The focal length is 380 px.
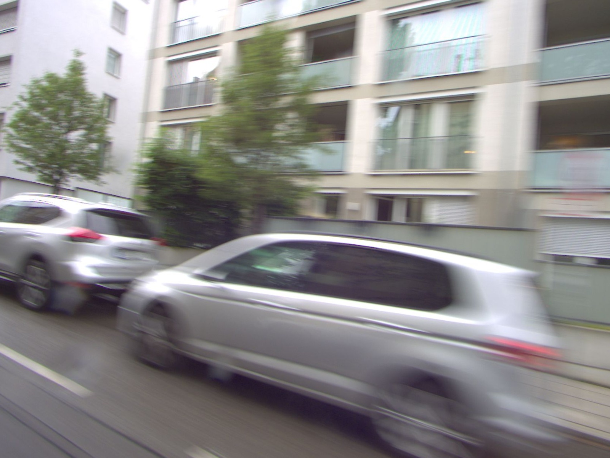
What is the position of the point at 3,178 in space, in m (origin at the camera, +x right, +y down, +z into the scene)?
(-15.46, -2.46, 19.13)

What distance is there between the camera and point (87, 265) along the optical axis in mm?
5323

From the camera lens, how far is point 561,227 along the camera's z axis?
32.5 feet

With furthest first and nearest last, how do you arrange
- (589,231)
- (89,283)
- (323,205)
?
(323,205) > (589,231) > (89,283)

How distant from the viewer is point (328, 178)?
41.3ft

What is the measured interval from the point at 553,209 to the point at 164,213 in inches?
401

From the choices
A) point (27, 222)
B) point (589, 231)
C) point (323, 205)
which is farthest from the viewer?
point (323, 205)

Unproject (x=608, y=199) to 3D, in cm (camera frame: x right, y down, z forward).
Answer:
(743, -68, 935)

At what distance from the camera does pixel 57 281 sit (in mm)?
5256

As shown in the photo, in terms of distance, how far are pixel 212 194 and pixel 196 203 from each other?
20.9 inches

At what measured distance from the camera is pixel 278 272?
17.1ft

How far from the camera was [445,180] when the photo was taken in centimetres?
1093

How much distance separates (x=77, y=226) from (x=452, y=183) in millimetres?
9336

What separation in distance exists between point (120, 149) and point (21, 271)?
2102 cm

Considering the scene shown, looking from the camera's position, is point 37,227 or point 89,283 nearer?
point 89,283

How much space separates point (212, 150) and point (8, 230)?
4.23 m

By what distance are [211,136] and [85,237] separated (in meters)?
3.80

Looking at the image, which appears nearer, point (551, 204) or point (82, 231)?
point (82, 231)

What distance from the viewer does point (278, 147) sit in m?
8.39

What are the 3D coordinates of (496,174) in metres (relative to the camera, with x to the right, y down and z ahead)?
(5.19, -1.43, 10.34)

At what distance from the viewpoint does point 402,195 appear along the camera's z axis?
38.2ft

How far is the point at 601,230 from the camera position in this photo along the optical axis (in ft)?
31.2

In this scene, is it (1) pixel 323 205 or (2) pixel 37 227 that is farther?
(1) pixel 323 205
